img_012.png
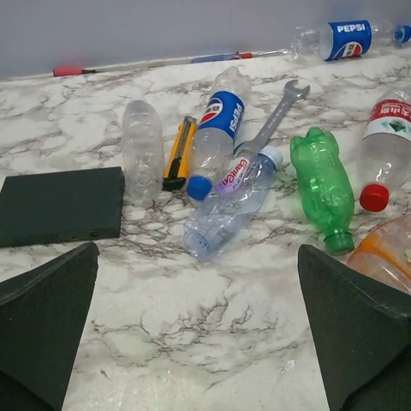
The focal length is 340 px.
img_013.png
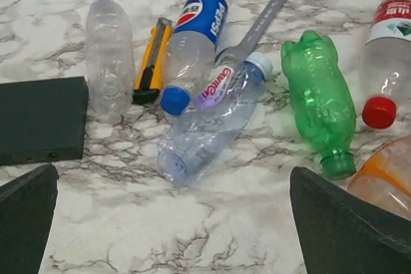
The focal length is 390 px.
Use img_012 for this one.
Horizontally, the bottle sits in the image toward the right.
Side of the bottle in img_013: right.
